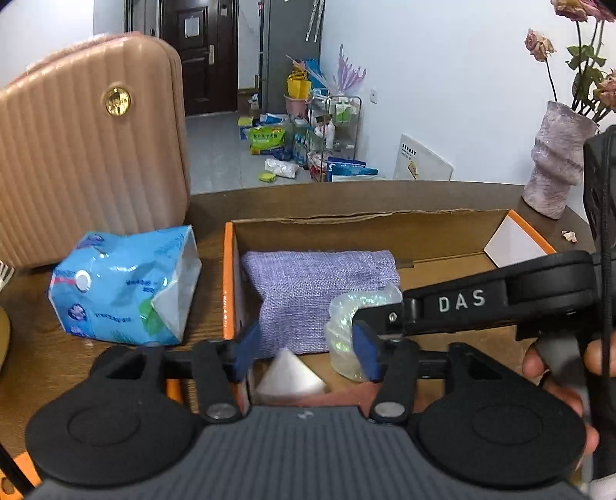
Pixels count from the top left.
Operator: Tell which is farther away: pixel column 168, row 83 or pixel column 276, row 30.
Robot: pixel column 276, row 30
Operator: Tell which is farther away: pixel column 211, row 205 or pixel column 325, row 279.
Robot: pixel column 211, row 205
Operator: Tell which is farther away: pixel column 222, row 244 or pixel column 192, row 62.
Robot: pixel column 192, row 62
